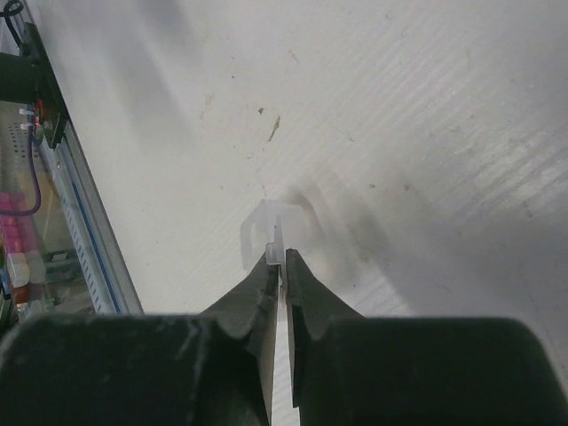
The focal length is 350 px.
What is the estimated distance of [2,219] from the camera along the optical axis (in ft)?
2.218

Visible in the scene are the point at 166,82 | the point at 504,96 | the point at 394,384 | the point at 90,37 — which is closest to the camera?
the point at 394,384

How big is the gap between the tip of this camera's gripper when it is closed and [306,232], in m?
0.045

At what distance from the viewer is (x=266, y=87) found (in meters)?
0.203

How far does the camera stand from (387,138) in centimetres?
15.7

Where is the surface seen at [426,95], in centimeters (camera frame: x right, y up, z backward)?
(5.9, 5.0, -14.4)

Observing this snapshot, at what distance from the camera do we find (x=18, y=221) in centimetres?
68.3

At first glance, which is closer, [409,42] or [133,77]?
[409,42]

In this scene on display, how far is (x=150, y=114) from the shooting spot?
0.295 metres

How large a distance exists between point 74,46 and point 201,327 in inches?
18.99

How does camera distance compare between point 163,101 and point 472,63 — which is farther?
point 163,101

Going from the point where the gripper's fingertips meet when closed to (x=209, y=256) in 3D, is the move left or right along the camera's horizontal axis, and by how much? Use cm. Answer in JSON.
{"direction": "left", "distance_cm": 5.5}

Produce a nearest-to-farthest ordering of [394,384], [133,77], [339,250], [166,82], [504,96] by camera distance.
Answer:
1. [394,384]
2. [504,96]
3. [339,250]
4. [166,82]
5. [133,77]

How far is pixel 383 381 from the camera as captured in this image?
1.22 inches

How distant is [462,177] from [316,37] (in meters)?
0.103

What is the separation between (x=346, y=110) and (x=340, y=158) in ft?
0.077

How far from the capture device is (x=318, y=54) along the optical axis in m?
0.178

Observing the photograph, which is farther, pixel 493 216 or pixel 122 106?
pixel 122 106

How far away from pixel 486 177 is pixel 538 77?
0.121 ft

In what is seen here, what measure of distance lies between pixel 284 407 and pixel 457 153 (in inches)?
6.98

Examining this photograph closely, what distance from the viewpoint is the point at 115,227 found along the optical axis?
1.176ft

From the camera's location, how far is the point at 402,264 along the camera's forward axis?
0.512 ft

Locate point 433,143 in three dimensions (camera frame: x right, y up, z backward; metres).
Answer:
(0.062, 0.030, -0.143)

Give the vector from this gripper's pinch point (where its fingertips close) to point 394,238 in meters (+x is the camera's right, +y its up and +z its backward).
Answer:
(0.051, 0.007, -0.008)

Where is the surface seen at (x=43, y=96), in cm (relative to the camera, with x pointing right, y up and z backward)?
(-33.3, 16.4, -47.1)

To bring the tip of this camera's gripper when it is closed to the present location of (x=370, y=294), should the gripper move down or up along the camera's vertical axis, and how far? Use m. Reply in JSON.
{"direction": "down", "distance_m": 0.021}

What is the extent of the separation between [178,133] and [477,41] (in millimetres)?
208
